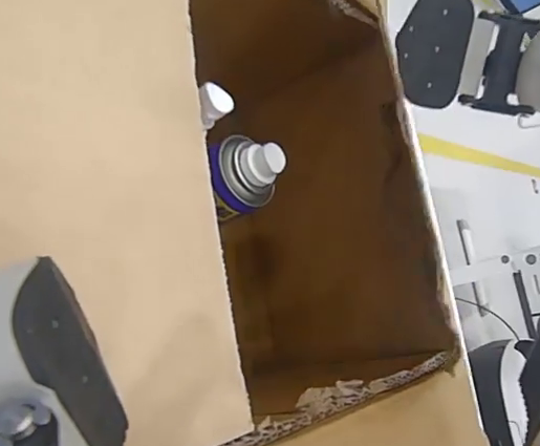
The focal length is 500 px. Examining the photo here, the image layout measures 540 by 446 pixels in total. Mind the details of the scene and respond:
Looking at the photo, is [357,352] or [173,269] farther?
[357,352]

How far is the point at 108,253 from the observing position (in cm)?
15.3

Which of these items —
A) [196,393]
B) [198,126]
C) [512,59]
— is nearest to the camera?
[196,393]

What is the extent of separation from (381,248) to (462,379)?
0.108 metres

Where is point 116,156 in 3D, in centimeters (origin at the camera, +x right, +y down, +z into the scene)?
(-4.9, -2.1, 16.5)

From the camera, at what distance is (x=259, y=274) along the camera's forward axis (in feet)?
1.371

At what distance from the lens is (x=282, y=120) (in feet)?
1.367

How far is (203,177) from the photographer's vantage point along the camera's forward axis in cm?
19.1

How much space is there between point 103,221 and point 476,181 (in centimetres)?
289.1

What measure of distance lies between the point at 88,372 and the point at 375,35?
1.044ft

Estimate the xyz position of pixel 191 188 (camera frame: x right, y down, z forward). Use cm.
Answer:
(-2.8, -1.2, 18.5)

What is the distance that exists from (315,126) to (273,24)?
91 millimetres

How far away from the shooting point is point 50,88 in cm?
15.3

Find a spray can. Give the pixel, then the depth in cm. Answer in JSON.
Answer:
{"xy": [244, 171], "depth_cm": 28.5}

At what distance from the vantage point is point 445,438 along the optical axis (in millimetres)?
248

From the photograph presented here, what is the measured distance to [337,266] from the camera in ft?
1.249

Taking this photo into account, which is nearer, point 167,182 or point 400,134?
point 167,182

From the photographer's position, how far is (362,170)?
0.369 m
